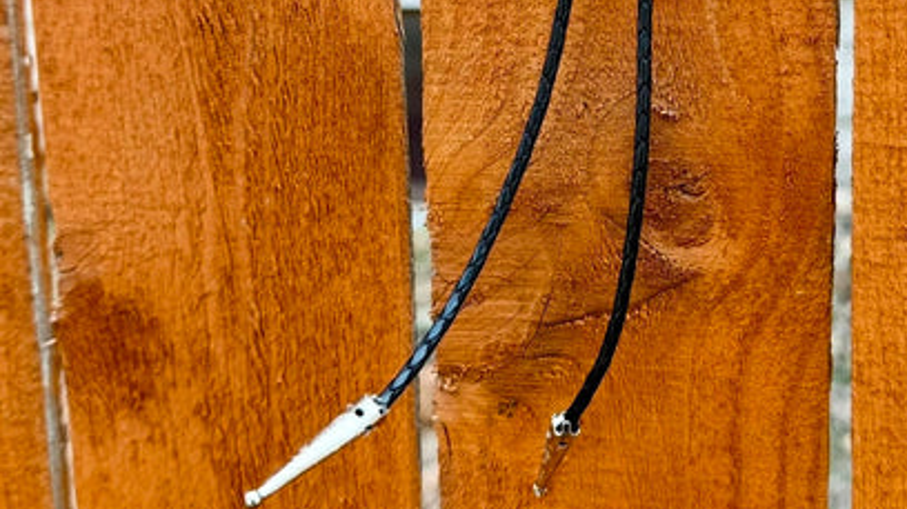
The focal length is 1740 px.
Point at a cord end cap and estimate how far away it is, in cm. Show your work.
Pixel: (323, 445)
Edges: (247, 503), (379, 403)
Span in pixels = sqrt((379 - 247)^2 + (503 - 403)^2) = 166 px
True span: about 4.6 cm
Distance = focal length * true span / span in pixels = 1740 * 4.6 / 166 = 48.2 cm
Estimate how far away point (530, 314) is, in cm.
54.4
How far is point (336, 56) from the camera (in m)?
0.543
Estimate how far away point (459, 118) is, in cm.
54.0
